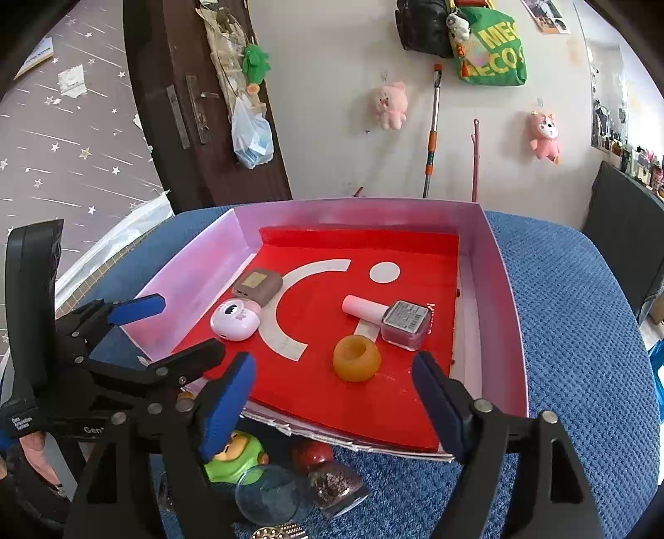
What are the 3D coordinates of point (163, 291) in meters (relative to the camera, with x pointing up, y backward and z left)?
(-0.004, -0.235, 0.186)

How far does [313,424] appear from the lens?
0.162m

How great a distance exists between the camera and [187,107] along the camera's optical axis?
541 mm

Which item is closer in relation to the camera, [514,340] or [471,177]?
[514,340]

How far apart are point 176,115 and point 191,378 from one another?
2.748ft

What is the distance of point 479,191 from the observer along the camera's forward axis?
106.2 cm

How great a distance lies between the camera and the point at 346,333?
0.219 m

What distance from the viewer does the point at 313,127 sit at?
46.21 inches

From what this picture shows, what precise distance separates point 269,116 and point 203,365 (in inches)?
56.73

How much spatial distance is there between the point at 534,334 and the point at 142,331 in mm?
380

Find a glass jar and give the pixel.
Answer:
[272,500]

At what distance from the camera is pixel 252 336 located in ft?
0.768

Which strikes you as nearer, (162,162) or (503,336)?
(503,336)

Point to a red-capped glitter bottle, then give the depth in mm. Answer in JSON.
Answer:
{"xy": [332, 477], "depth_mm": 113}

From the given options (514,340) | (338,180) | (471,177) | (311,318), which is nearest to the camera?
(514,340)

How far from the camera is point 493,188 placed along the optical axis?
1.016 m

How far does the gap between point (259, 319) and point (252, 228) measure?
16.1cm

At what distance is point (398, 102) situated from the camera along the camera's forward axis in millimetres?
877

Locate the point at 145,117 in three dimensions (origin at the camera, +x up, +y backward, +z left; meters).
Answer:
(0.565, -0.523, 0.621)
